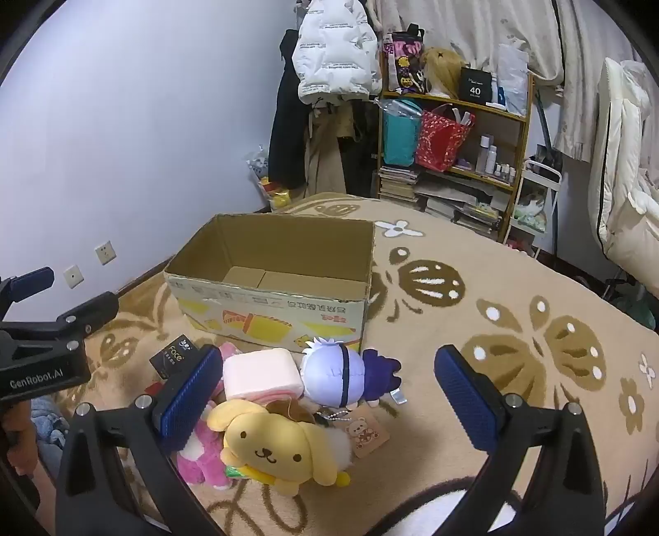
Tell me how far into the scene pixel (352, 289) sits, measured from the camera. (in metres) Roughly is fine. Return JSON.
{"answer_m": 0.39}

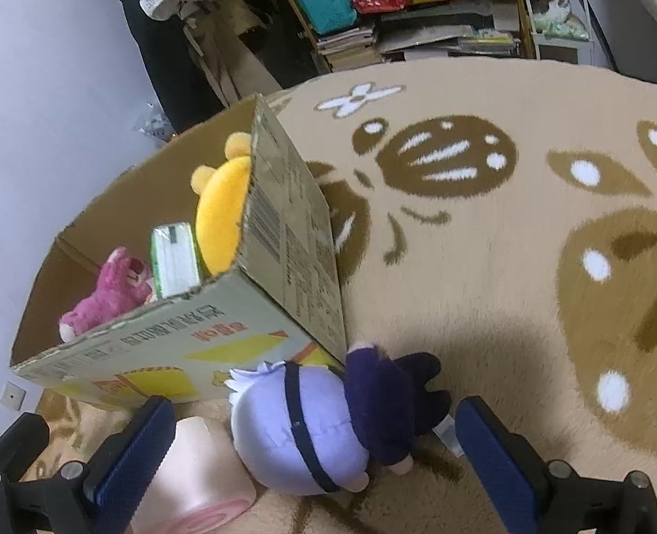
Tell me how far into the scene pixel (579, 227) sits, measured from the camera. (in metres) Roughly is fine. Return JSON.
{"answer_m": 0.17}

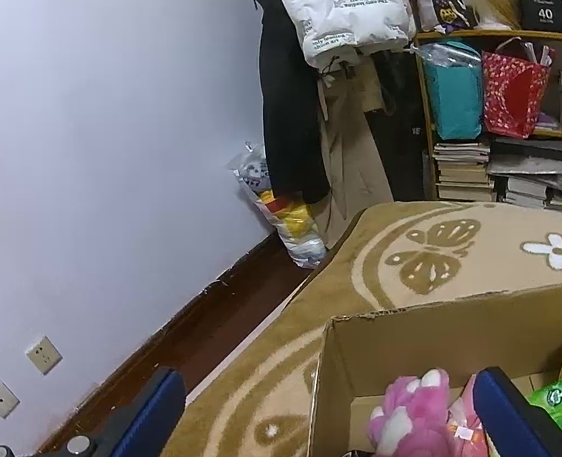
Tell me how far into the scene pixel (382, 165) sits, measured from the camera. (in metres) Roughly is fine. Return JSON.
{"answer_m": 1.11}

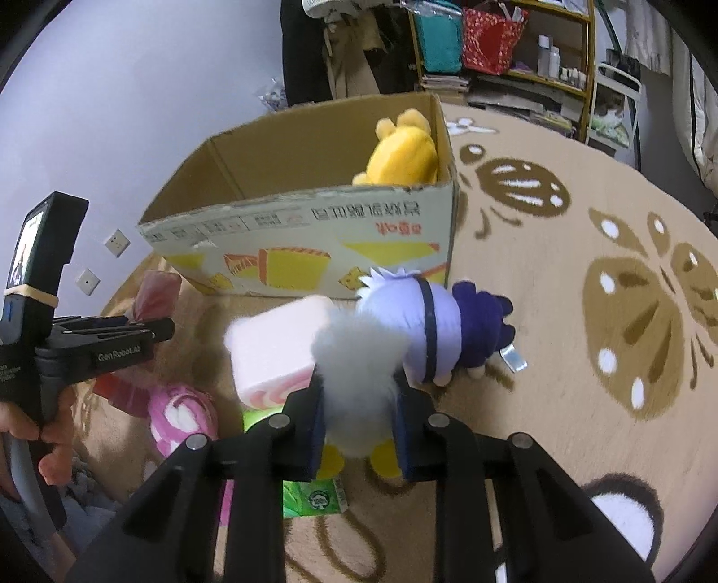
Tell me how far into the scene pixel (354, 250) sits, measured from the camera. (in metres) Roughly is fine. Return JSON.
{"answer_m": 0.17}

